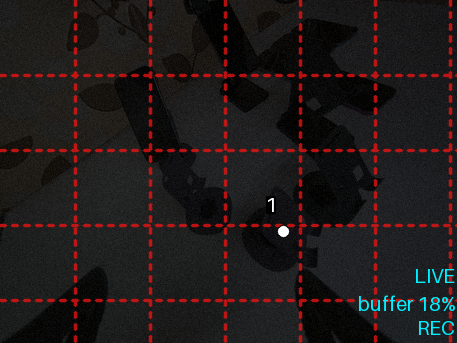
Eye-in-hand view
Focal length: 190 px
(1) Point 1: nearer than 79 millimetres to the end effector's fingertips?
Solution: No.
